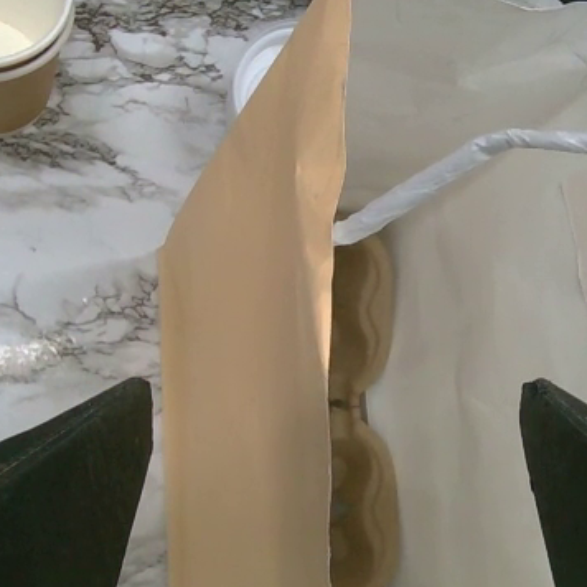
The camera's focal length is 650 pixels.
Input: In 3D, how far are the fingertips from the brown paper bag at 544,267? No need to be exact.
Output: 0.14 m
